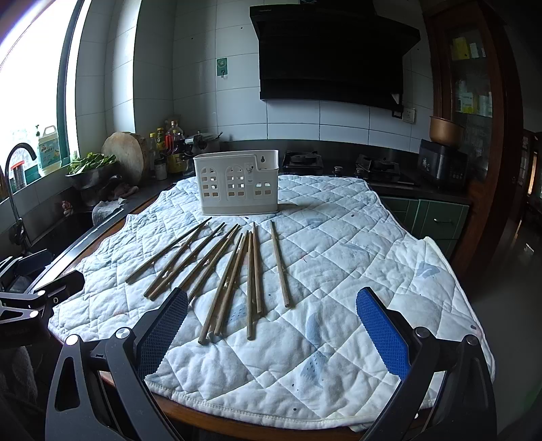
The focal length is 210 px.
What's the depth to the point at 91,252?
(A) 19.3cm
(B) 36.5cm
(B) 36.5cm

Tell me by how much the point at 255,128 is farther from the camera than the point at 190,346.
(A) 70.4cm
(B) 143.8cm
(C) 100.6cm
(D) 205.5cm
(C) 100.6cm

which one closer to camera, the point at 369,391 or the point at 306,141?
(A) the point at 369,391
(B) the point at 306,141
(A) the point at 369,391

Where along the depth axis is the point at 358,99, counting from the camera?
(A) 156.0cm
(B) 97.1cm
(B) 97.1cm

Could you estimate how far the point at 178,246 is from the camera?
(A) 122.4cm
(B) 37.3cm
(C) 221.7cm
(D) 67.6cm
(B) 37.3cm

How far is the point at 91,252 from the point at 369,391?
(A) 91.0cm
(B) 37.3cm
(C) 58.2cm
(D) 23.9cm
(C) 58.2cm

